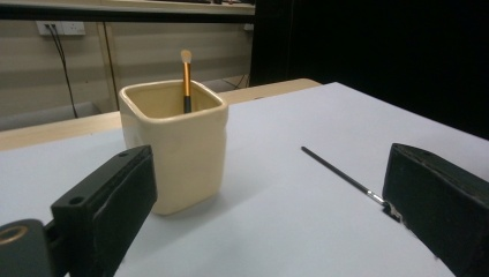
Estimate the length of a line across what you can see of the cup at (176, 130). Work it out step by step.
Real size ≈ 13.1 cm
Endpoints: (171, 81), (185, 207)
Size in the image = √((185 - 171)² + (207 - 81)²) = 127 px
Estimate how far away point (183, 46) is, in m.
1.522
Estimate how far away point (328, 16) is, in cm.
123.5
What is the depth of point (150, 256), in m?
0.213
